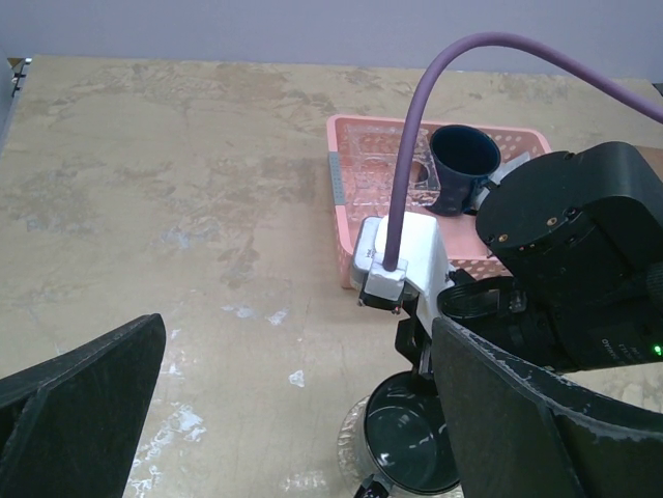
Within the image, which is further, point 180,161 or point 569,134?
point 569,134

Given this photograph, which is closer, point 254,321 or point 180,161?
point 254,321

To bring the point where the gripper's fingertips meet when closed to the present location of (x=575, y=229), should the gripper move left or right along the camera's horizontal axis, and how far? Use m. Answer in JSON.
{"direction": "right", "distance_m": 0.111}

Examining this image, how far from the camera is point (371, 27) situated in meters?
0.71

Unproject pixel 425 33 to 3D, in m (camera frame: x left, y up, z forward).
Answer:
(-0.154, 0.353, 0.737)

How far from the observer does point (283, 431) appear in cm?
42.2

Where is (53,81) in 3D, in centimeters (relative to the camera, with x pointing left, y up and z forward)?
(40.0, 24.1, 62.6)

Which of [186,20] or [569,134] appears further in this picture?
[569,134]

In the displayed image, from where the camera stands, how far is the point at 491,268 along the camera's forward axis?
49.9 cm

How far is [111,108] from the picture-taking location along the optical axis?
2.020 feet

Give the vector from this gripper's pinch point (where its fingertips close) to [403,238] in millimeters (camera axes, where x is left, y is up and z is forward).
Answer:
(-52, 31, 104)

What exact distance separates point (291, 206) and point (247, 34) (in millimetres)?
312

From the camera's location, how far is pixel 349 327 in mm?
493

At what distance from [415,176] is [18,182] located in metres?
0.48

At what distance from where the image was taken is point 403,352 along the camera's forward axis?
0.29 metres

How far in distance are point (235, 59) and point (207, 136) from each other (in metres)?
0.18

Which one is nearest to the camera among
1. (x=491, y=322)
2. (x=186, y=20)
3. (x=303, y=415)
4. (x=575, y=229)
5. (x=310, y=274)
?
(x=575, y=229)

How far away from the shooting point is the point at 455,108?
29.24 inches

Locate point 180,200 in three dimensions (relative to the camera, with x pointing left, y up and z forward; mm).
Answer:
(187, 60, 548)

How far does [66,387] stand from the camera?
8.8cm

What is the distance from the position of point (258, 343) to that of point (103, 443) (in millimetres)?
367

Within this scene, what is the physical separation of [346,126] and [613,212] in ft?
1.39

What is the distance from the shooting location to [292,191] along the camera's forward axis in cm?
58.7

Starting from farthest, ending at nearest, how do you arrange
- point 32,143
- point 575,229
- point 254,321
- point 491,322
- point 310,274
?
point 32,143 → point 310,274 → point 254,321 → point 491,322 → point 575,229

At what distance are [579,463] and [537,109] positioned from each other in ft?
2.71

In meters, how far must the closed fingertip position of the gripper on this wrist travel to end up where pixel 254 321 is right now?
0.34

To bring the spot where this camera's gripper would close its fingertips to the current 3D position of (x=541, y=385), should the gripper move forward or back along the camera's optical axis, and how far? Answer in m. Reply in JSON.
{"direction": "back", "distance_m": 0.059}
